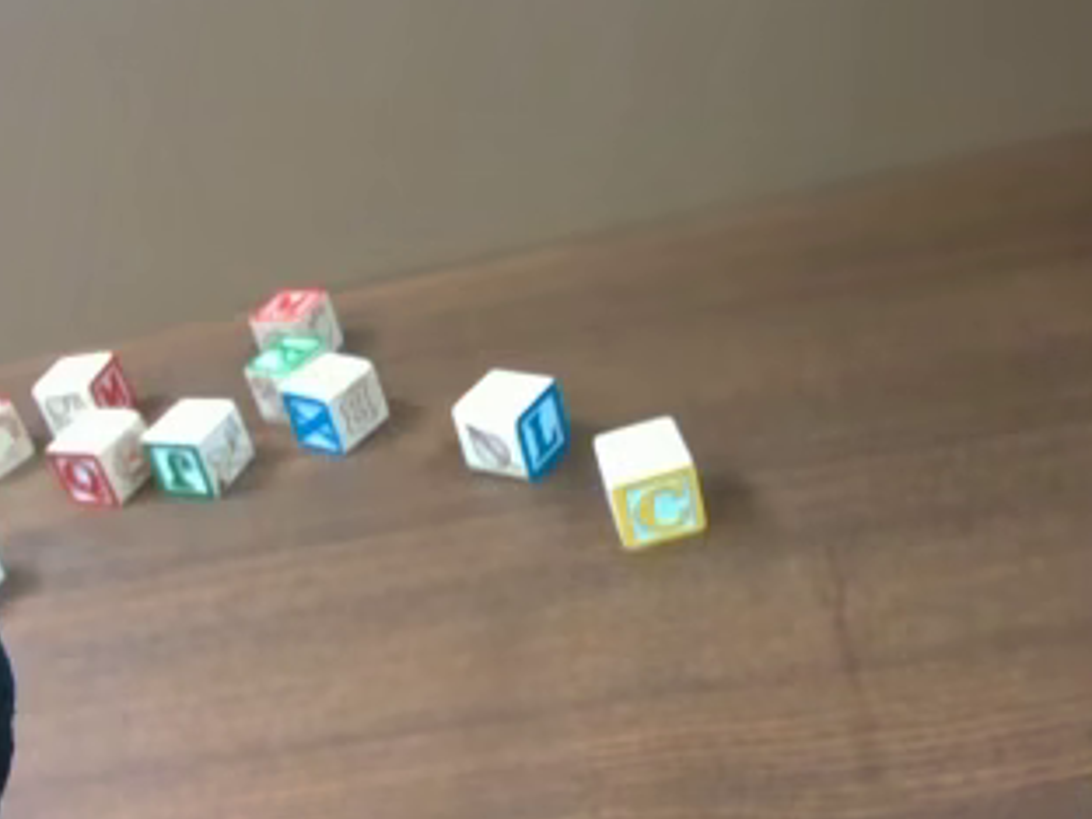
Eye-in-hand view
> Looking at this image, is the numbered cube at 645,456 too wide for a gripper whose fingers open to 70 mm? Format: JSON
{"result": false}
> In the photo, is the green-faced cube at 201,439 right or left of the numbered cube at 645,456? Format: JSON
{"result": "left"}
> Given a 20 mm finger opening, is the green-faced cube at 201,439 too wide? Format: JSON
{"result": true}
